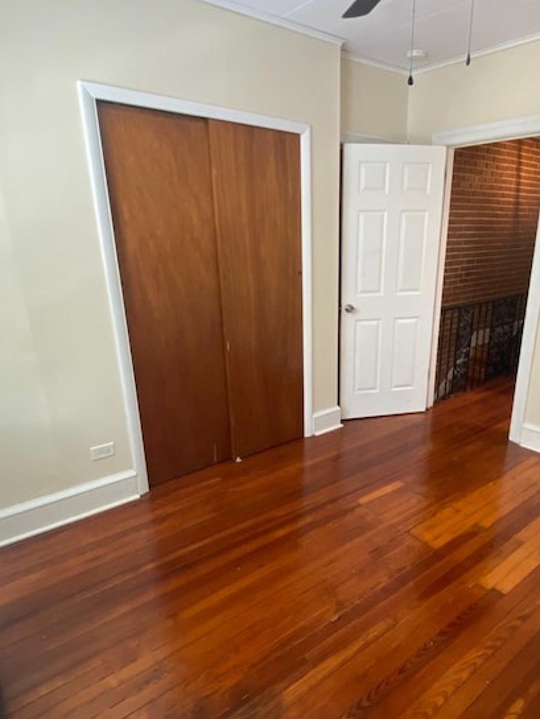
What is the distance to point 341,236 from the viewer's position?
3313 millimetres

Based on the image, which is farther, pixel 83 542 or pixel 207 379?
pixel 207 379

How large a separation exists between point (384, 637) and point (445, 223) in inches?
115

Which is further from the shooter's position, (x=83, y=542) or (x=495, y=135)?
(x=495, y=135)

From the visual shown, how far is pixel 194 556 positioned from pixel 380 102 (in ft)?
10.8

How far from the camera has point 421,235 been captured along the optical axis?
11.3 feet

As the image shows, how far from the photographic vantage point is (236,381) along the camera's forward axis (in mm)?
3003

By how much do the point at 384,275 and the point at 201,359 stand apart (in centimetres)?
153

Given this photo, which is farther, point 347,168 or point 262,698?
point 347,168

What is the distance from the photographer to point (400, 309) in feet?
11.5

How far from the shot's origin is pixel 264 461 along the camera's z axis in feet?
10.1

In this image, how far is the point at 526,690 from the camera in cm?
140

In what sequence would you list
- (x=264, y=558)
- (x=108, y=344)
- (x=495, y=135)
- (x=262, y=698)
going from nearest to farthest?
(x=262, y=698) → (x=264, y=558) → (x=108, y=344) → (x=495, y=135)

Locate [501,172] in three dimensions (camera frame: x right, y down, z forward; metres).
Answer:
(2.11, -1.69, 4.10)

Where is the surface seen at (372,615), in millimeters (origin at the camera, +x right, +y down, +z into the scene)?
(414, 1022, 1747)

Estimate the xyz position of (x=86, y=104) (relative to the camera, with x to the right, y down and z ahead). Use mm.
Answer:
(-817, -1150, 2280)

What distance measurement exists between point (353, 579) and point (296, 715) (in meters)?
0.63

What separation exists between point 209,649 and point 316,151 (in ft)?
9.20

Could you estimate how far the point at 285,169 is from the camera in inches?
116

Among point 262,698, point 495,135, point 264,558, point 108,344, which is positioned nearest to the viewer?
point 262,698

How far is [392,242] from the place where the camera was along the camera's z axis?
3382 millimetres

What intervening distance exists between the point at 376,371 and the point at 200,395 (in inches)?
57.3

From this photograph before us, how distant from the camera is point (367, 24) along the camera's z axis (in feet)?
8.79
